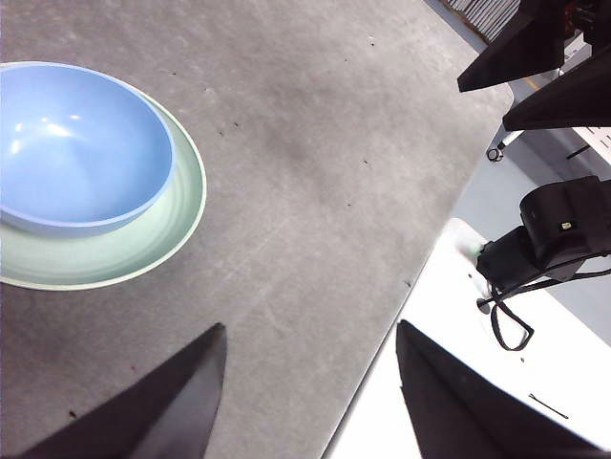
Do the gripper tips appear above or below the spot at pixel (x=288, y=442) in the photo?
The gripper tips appear above the spot at pixel (x=288, y=442) in the photo.
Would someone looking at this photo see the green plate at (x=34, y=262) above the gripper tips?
Yes.
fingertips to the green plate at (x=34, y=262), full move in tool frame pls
Go 0.183 meters left, 0.049 meters down and 0.154 meters forward.
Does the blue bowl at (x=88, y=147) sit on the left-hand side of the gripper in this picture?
Yes
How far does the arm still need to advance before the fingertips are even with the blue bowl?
0.246 meters from the fingertips.
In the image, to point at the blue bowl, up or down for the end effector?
Go up.
